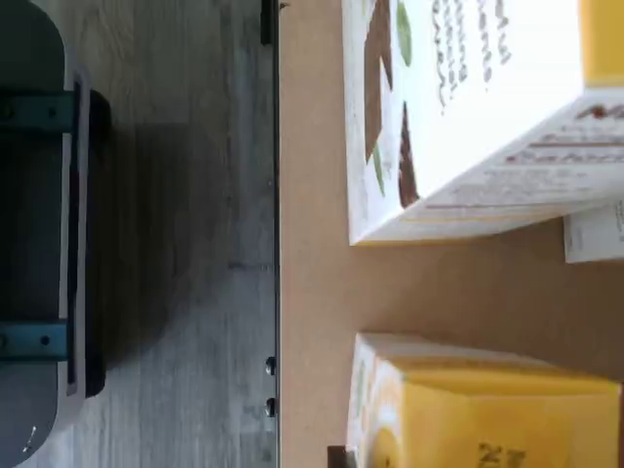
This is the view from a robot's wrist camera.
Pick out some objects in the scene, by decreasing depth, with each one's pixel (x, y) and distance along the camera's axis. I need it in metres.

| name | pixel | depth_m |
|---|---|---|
| gray plastic cart | [52, 361] | 0.589 |
| yellow and white box | [595, 234] | 0.230 |
| yellow and white box | [464, 118] | 0.089 |

